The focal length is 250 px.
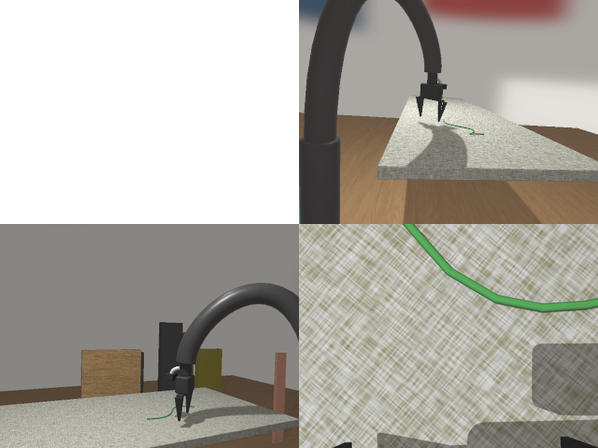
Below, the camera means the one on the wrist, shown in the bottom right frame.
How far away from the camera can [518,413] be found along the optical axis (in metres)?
0.146

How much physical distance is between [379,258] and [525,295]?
9.2 centimetres

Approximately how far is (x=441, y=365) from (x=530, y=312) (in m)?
0.062

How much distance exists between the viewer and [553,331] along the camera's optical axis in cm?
14.8

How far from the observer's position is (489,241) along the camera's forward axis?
151mm

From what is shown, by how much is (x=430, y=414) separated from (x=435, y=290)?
0.248 ft

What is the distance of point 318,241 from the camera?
153 mm

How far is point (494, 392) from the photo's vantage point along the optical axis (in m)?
0.147

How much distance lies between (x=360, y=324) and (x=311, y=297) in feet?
0.115

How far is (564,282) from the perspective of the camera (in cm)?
14.9

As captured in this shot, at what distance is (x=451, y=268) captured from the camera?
5.74 inches

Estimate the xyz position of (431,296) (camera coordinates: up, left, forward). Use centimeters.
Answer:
(2.4, 1.0, 15.0)

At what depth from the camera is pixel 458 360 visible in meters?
0.148

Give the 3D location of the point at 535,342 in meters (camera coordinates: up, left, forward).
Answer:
(-0.004, -0.052, 0.148)

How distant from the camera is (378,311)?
15.0 centimetres

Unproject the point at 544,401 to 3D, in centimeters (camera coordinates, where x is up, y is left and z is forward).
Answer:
(-3.9, -5.7, 14.6)

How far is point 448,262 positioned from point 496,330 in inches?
1.99
